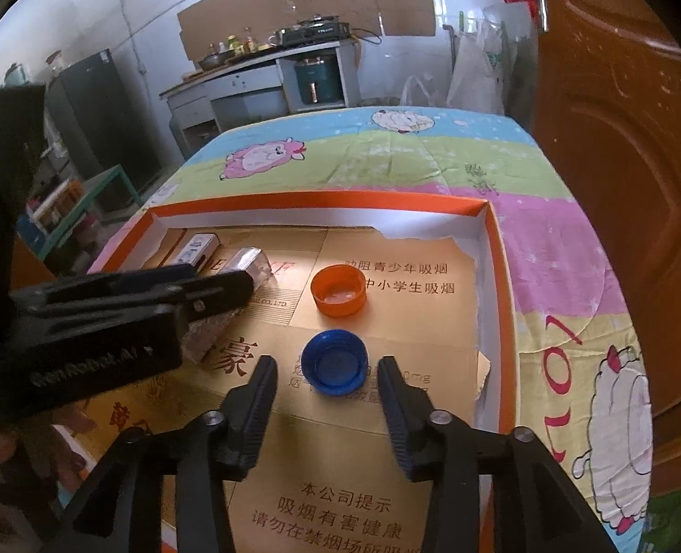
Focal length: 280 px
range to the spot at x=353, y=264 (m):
0.180
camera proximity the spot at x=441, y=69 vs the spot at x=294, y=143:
spot at x=294, y=143
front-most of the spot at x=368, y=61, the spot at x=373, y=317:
spot at x=373, y=317
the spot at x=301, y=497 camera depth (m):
0.097
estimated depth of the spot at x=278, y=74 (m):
1.215
